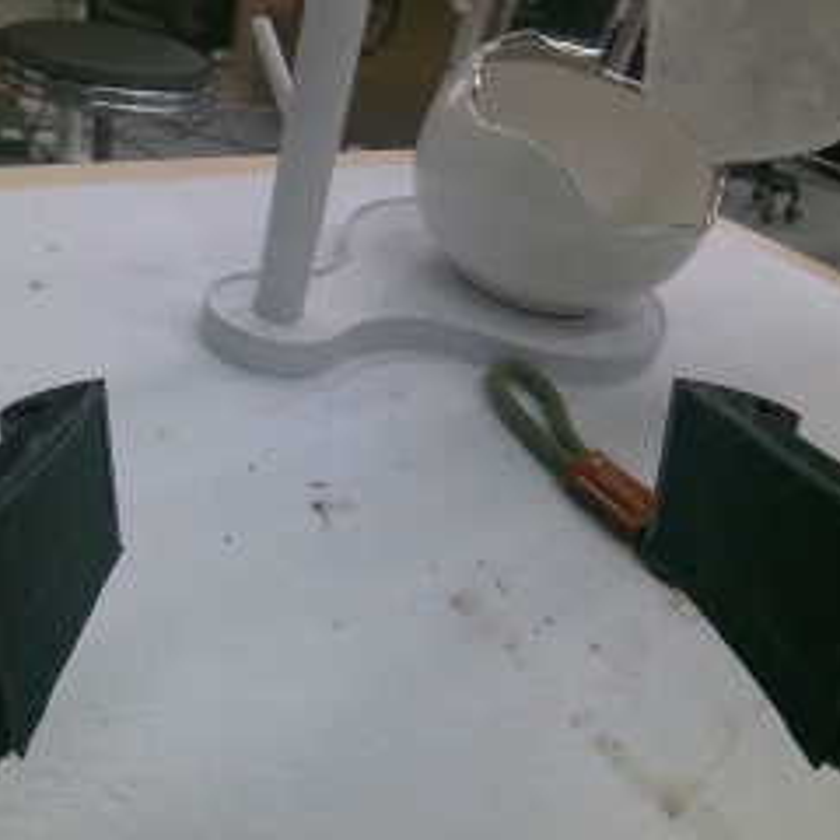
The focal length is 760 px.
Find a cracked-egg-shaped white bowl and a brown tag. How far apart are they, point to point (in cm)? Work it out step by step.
Cracked-egg-shaped white bowl: at (568, 190), depth ~ 29.4 cm
Brown tag: at (600, 481), depth ~ 26.1 cm
Difference across the image ~ 11.0 cm
Depth difference = 29.4 - 26.1 = 3.3 cm
Straight-line distance = sqrt(difference across the image**2 + depth difference**2) = sqrt(11.0**2 + 3.3**2) = 11.5 cm
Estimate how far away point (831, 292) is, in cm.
52.4
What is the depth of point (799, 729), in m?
0.077
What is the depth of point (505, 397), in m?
0.299
